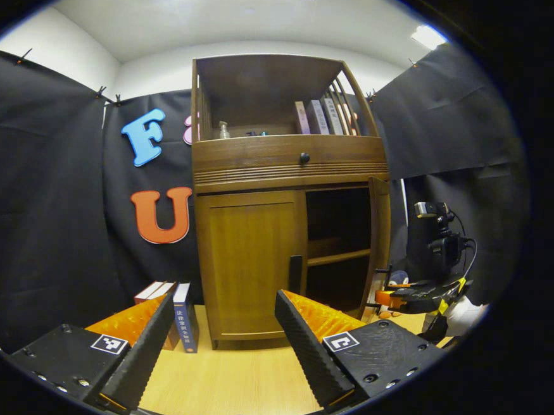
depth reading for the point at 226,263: 47 cm
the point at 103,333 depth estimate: 6 cm
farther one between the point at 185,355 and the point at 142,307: the point at 185,355
